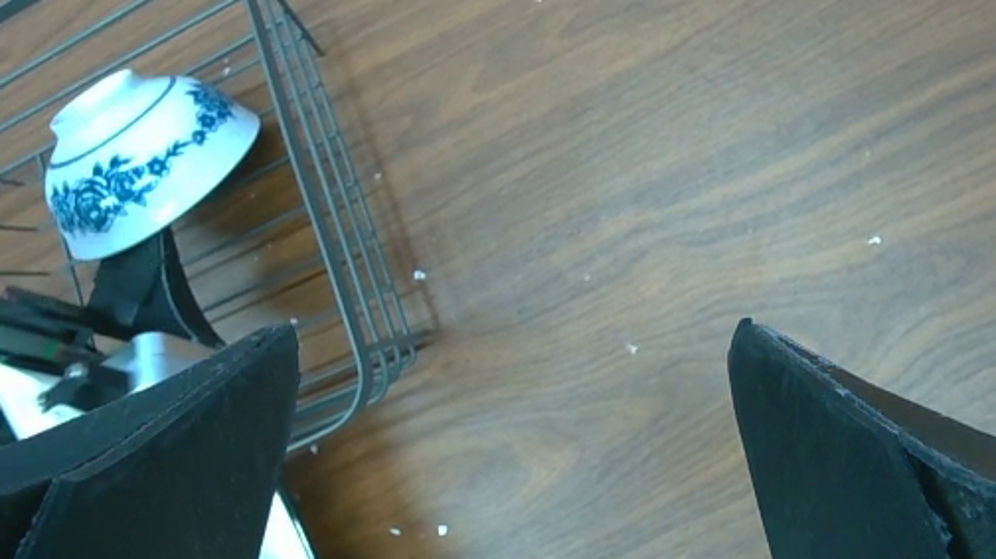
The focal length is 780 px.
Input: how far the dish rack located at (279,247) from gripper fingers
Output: Around 33.6 centimeters
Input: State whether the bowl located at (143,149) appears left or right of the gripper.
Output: Left
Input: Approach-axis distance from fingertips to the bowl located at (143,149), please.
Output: Around 18.1 centimeters
